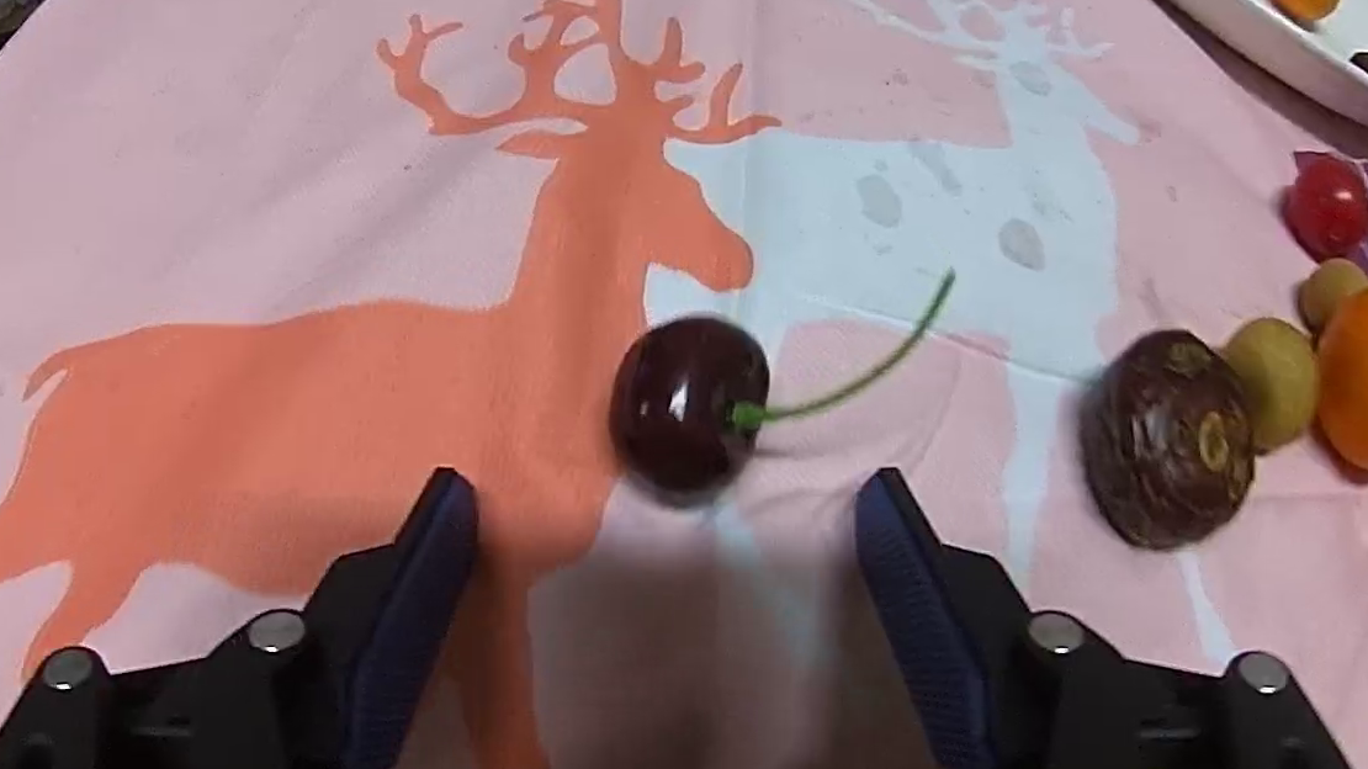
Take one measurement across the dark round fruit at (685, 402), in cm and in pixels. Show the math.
Physical size ≈ 2.8 cm
Endpoints: (661, 492), (710, 316)
Size in pixels = √((710 − 661)² + (492 − 316)²) = 183 px
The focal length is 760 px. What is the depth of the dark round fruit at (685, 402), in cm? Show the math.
Depth = focal length × physical size ÷ size in pixels = 760 × 2.8 ÷ 183 = 11.6 cm
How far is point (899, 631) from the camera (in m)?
0.09
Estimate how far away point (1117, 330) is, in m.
0.15
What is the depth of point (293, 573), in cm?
11.0
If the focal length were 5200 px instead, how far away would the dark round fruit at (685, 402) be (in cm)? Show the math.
Depth = focal length × physical size ÷ size in pixels = 5200 × 2.8 ÷ 183 = 79.6 cm
